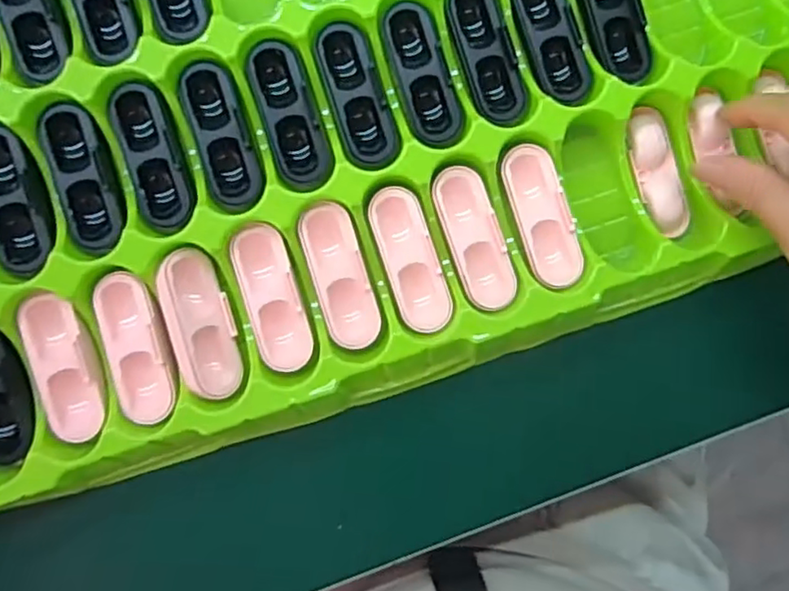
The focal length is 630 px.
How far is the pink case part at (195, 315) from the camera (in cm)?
26.7
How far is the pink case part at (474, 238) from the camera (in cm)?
27.9
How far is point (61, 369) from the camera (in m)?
0.265
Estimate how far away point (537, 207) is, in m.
0.276
